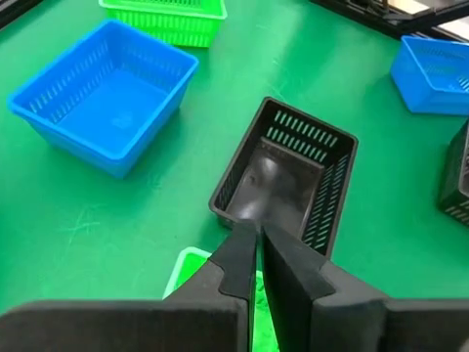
For alignment with the bright green basket at pixel column 180, row 21, the direction of travel is left.
